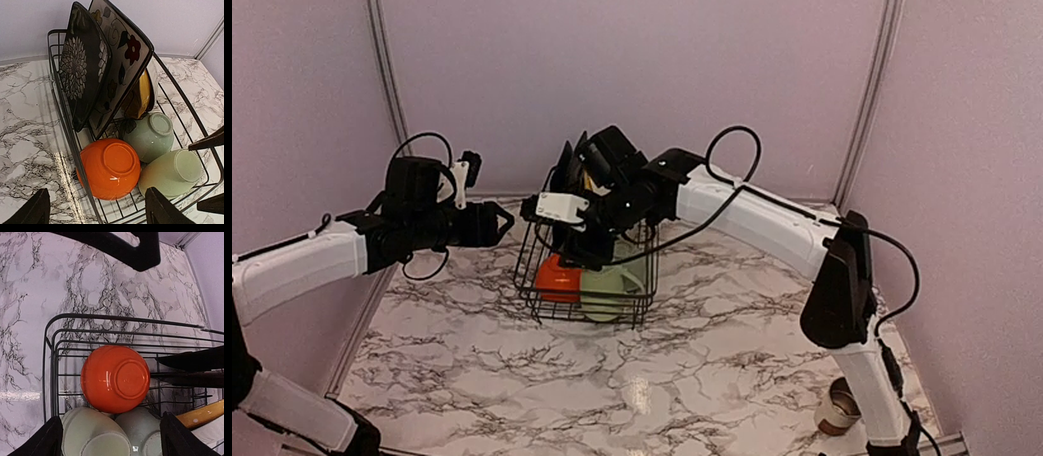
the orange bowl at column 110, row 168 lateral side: right
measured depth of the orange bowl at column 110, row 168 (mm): 242
